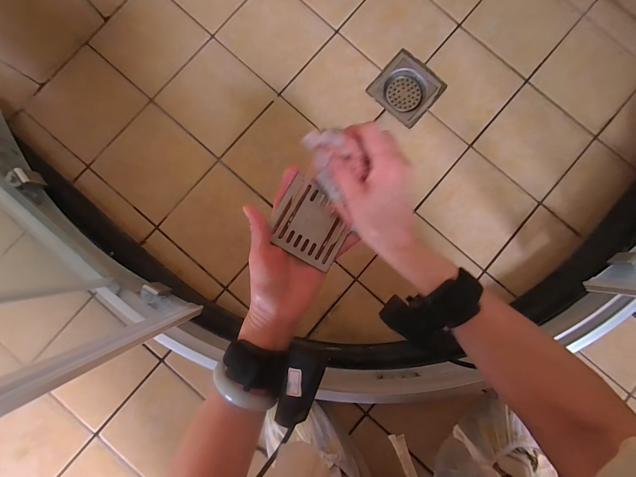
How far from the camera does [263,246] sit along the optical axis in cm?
28.3

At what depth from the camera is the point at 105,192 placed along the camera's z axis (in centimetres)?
47.7

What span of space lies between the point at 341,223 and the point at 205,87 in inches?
13.93

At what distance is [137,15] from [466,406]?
0.819 meters

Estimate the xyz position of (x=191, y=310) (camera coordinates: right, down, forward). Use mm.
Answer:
(-160, 91, 371)

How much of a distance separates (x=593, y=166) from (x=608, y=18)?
0.258 metres

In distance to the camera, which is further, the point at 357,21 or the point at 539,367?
the point at 357,21

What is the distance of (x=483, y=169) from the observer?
0.491 m

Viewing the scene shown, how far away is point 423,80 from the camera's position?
50.7 cm

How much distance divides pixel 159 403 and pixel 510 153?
2.272 ft

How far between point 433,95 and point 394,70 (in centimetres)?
8.0

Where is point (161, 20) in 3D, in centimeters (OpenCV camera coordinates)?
(-25.9, -36.1, 48.7)

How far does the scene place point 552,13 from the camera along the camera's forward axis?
503 mm

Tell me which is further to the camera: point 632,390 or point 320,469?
point 632,390

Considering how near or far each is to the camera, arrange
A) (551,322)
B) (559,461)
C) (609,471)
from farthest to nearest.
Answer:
(551,322)
(559,461)
(609,471)

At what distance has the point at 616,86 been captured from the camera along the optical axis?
1.616 ft

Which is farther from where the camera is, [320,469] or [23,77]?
[23,77]

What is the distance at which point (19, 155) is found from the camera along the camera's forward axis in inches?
15.81

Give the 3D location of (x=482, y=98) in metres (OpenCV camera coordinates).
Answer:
(0.277, -0.236, 0.497)

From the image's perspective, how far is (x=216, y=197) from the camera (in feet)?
1.590

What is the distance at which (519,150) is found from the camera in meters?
0.485

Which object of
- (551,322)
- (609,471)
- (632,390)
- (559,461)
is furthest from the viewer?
(632,390)

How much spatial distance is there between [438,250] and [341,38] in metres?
0.393
